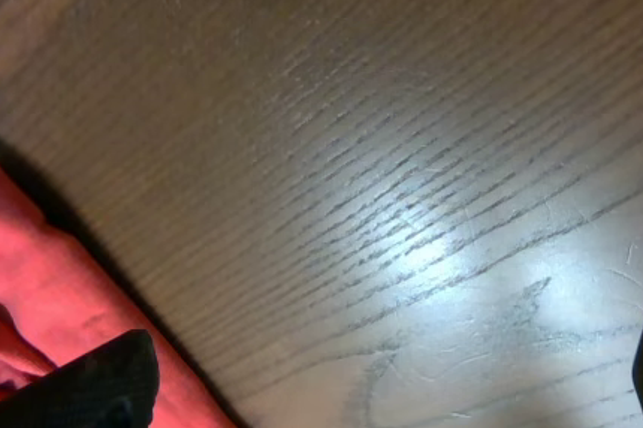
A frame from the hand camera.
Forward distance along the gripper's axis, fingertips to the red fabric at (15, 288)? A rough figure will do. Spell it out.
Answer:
ten centimetres
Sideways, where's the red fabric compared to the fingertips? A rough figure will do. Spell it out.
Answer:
left by sixteen centimetres
